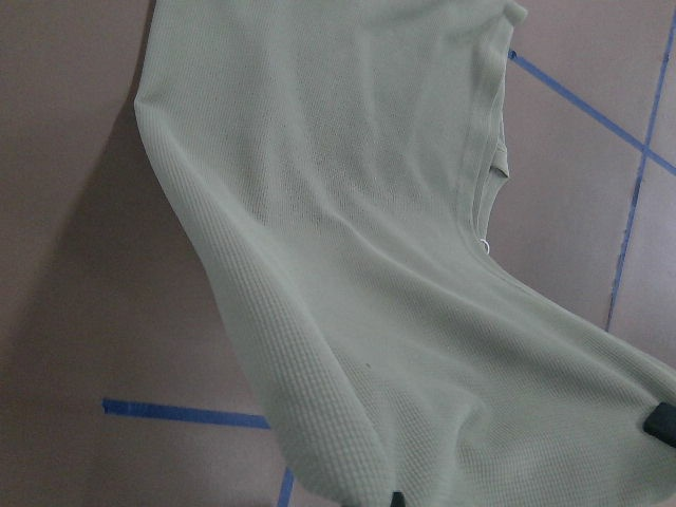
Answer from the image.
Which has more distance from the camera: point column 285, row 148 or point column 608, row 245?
Point column 608, row 245.
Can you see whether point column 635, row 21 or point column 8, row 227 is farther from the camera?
Point column 635, row 21.
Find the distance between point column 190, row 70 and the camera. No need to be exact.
35 centimetres.
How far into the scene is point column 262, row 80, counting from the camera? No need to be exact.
38 centimetres.
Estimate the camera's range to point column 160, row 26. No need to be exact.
34 centimetres.
